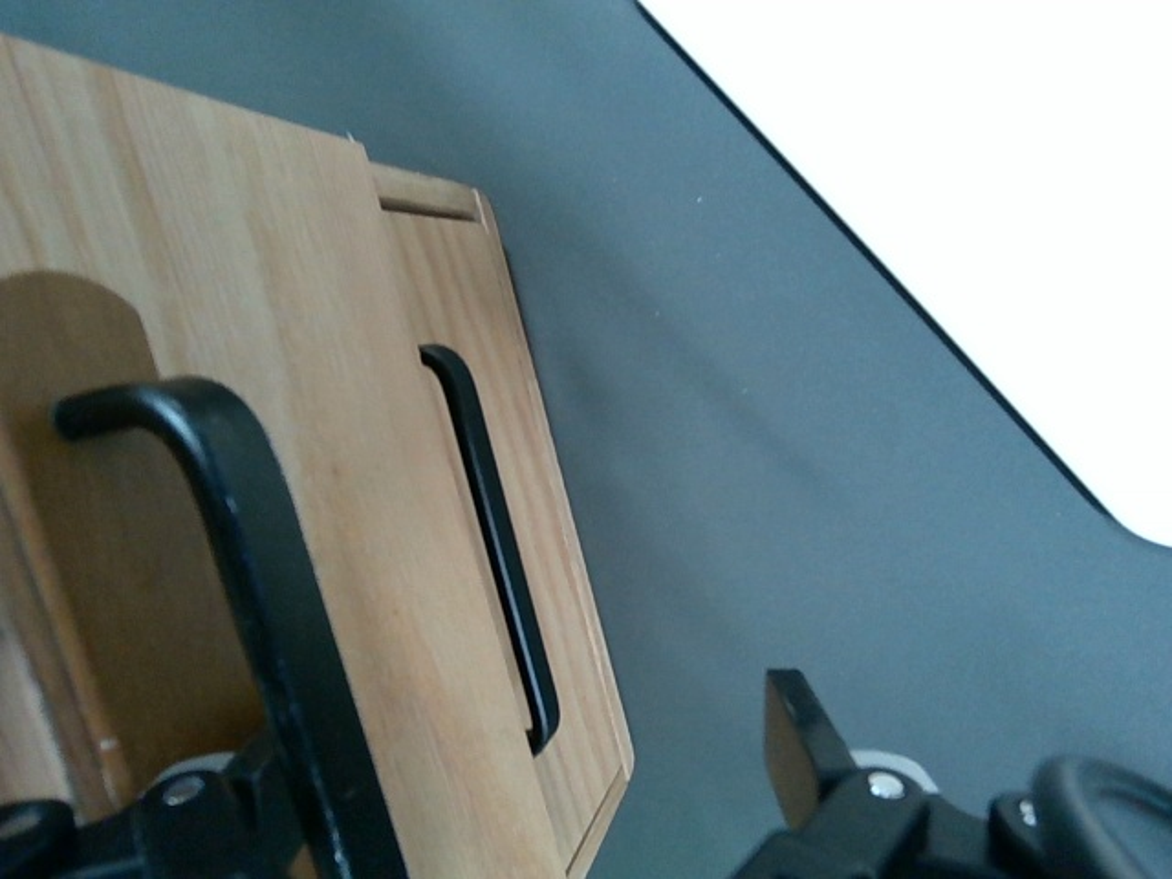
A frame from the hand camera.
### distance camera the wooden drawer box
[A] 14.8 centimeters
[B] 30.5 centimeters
A

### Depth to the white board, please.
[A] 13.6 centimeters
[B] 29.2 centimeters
B

